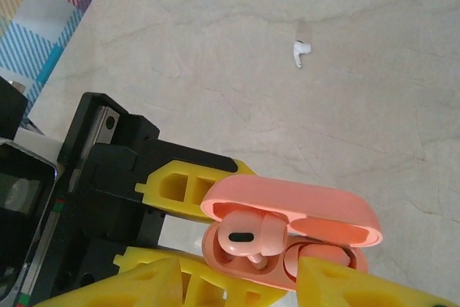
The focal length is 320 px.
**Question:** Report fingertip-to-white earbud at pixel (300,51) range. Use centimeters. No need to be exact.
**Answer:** 36 cm

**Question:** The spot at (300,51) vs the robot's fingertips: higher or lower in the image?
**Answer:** higher

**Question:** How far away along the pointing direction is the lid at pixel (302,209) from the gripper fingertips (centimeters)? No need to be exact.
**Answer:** 1 cm

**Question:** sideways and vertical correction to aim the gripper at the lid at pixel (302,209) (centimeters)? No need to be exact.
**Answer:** right 2 cm, up 2 cm

